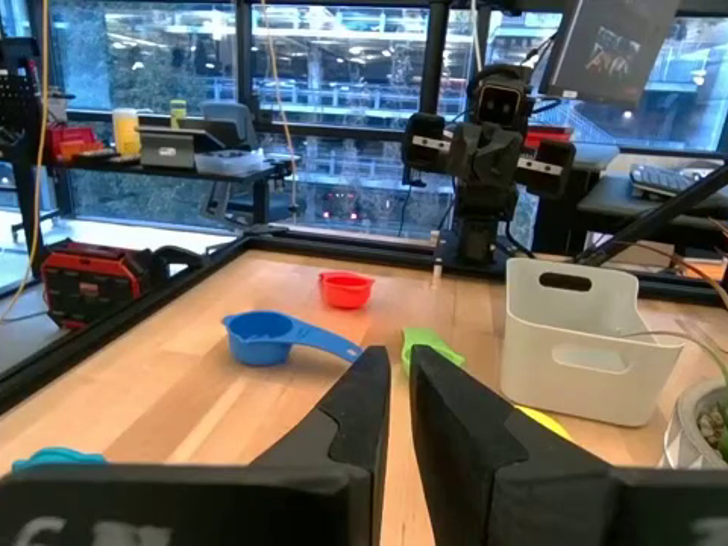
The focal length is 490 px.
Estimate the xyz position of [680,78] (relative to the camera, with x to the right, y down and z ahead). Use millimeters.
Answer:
(1991, -1227, 3131)

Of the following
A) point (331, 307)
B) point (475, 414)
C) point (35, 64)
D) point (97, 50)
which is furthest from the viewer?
point (97, 50)

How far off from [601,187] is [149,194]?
10.253 ft

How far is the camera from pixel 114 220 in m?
3.548

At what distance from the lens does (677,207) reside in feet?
2.209

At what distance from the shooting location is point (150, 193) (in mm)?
3467

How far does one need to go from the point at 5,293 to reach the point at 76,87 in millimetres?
1667

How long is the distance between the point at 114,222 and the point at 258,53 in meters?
1.588

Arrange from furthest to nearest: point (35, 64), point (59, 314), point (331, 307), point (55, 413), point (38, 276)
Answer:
point (38, 276), point (59, 314), point (35, 64), point (331, 307), point (55, 413)

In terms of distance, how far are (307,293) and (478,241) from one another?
0.276 m

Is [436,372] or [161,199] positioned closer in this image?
[436,372]

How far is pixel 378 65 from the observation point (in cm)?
324.9

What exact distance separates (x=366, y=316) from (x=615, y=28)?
34.54 inches

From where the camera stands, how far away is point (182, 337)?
51.2cm

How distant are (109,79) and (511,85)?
3.583 m

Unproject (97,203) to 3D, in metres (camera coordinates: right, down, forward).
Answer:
(-1.962, -0.508, 3.545)

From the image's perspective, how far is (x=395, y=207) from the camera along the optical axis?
11.421 feet

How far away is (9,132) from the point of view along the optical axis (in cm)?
199.4

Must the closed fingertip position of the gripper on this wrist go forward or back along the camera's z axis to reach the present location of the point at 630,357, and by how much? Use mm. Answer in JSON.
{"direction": "forward", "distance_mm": 281}

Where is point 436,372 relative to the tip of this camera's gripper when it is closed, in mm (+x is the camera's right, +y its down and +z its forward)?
(6, -2, -20)

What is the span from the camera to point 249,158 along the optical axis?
6.959ft

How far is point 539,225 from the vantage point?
44.13 inches

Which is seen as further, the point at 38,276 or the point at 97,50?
the point at 97,50

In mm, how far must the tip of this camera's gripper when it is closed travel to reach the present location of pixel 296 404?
324

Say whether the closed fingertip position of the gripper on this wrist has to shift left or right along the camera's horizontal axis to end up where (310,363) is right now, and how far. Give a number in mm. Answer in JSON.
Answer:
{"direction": "left", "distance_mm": 60}

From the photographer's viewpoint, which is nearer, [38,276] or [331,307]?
[331,307]

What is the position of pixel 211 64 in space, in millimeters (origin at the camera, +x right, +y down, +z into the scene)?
(-1038, -1417, 3307)
